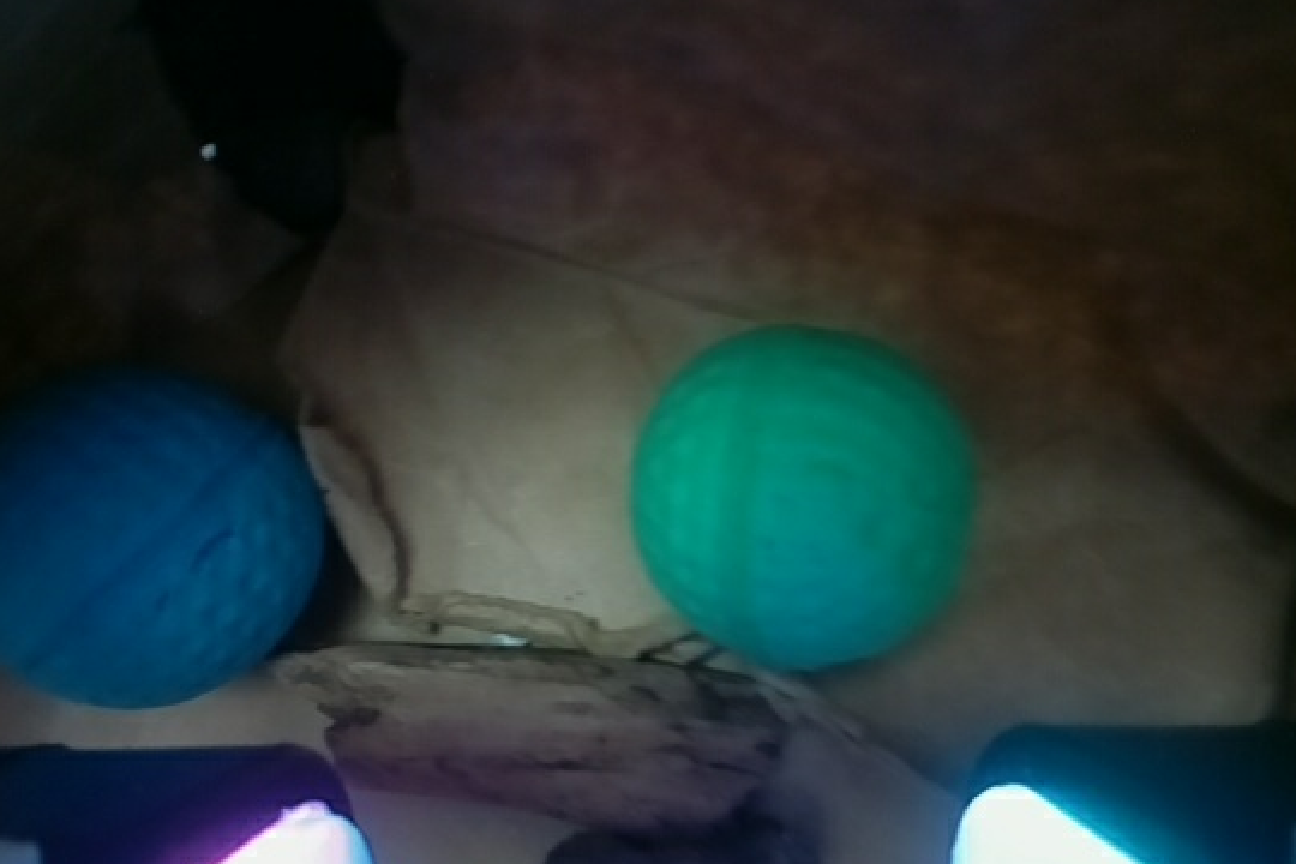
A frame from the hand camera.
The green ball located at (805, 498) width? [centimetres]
3.7 cm.
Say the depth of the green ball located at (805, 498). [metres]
0.078 m.
